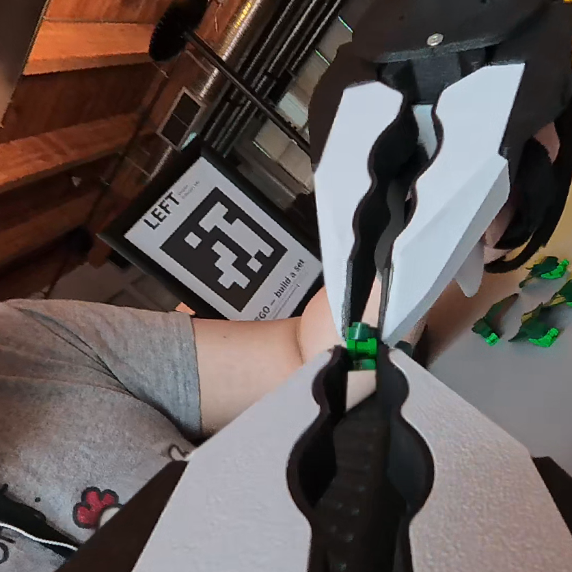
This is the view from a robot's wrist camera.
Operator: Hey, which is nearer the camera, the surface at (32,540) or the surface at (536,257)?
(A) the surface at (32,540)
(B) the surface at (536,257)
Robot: A
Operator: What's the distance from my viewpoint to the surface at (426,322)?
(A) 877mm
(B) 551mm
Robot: B
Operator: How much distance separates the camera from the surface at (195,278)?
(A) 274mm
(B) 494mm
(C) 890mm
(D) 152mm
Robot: C
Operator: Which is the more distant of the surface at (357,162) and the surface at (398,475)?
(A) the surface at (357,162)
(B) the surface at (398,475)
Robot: A
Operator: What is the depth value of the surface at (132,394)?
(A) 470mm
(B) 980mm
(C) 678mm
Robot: A
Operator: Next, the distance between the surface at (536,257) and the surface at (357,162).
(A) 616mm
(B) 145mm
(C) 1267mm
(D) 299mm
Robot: D
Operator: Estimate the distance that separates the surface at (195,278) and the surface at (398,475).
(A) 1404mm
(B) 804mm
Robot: B
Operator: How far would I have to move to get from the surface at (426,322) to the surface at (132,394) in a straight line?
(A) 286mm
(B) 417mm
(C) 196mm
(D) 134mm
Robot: A
